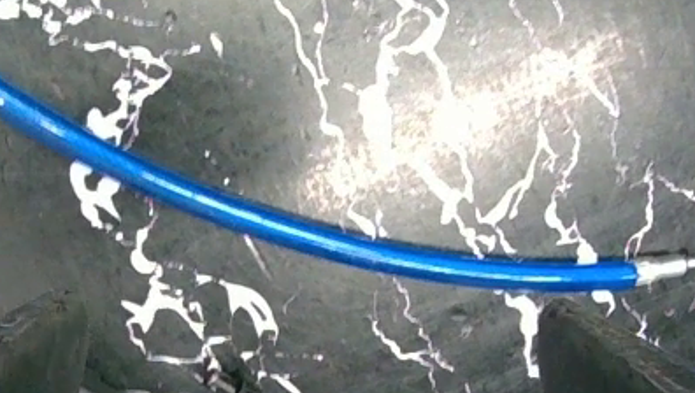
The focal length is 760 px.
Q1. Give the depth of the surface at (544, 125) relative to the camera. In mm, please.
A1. roughly 301 millimetres

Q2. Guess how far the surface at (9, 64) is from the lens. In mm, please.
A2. roughly 257 millimetres

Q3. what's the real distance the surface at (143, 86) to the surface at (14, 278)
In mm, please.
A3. roughly 85 millimetres

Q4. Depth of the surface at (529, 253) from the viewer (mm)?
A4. roughly 313 millimetres

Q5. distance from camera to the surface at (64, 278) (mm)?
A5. roughly 277 millimetres

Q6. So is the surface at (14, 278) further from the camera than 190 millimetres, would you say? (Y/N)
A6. Y

